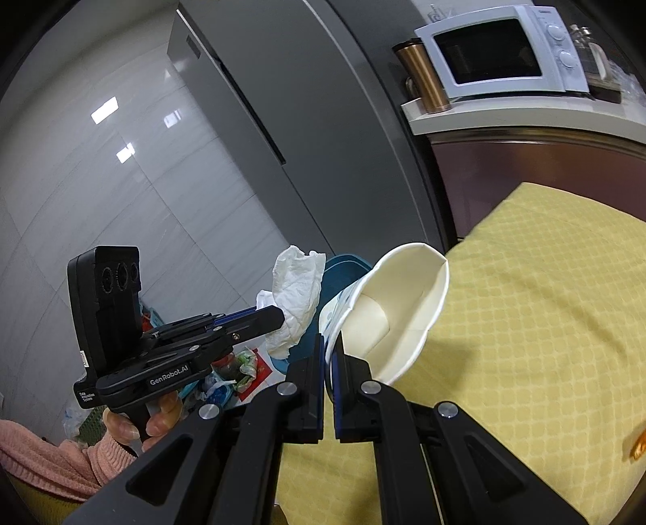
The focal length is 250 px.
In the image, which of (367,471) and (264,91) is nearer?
(367,471)

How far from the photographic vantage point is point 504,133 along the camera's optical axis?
13.89 inches

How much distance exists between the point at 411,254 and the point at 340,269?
0.330m

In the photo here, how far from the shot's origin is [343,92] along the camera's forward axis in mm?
465

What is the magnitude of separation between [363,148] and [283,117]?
12.57 inches

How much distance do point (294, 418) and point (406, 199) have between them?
636 mm

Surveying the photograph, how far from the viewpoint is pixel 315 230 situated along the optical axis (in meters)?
1.117

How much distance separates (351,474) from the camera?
0.129 metres

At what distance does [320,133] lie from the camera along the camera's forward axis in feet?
2.066

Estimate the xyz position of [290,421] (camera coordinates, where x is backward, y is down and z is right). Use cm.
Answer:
(-7.1, 4.6, -1.1)

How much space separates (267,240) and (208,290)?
444 mm

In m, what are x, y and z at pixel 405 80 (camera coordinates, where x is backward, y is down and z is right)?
(-0.489, -0.551, 0.222)

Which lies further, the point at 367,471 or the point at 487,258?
the point at 487,258

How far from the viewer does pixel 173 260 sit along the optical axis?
44.22 inches

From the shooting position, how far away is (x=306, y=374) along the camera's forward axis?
0.308ft

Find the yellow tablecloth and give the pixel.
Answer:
(544, 303)

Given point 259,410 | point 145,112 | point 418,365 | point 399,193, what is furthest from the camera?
point 145,112

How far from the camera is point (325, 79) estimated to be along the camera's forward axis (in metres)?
0.463

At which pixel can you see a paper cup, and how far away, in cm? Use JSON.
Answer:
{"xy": [403, 306], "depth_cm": 15.4}
